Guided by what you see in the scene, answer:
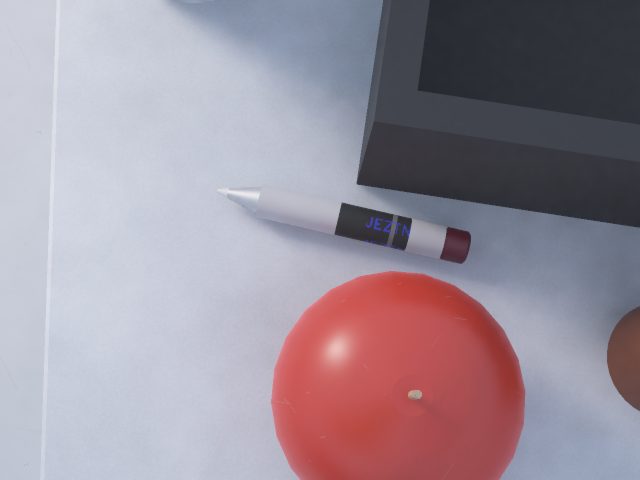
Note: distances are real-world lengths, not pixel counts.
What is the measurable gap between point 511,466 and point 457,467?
0.077 meters

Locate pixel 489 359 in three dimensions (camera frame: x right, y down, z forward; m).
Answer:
(0.050, 0.035, 0.257)

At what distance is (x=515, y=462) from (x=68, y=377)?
167mm

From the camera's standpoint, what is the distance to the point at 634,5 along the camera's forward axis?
0.352 meters

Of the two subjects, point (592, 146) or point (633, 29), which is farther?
point (633, 29)

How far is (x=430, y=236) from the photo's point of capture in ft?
1.053

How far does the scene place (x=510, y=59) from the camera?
0.346m

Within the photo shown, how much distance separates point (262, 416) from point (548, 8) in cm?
19.6

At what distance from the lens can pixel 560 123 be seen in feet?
0.870

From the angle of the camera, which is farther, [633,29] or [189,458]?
[633,29]

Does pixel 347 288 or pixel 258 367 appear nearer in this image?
pixel 347 288

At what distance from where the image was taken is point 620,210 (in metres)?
0.318

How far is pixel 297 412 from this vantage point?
0.259 metres

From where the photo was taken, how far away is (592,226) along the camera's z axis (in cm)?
33.7

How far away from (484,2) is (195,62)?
118mm

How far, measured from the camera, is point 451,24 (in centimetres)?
34.8

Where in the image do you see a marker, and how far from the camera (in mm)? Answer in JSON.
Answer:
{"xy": [353, 222], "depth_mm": 321}

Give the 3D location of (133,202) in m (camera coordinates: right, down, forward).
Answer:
(-0.071, -0.014, 0.333)
